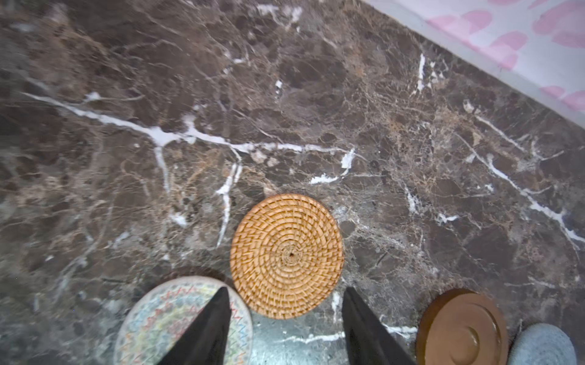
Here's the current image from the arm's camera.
**Question:** The brown wooden coaster at pixel (462, 336) is on the left or the right of the end effector?
Options: right | left
**Answer:** right

**Question:** In the direction the fingers point, how far is the brown wooden coaster at pixel (462, 336) ahead of the jaws?
Options: 13.8 cm | 1.3 cm | 2.9 cm | 6.3 cm
**Answer:** 6.3 cm

**Question:** if the hand moves 19 cm straight ahead, does it still fall short of the tan rattan coaster at pixel (287, 245)
Options: Yes | No
**Answer:** No

**Question:** Is the gripper's aim off the tan rattan coaster at pixel (287, 245) by no more than 2.8 cm?
Options: No | Yes
**Answer:** No

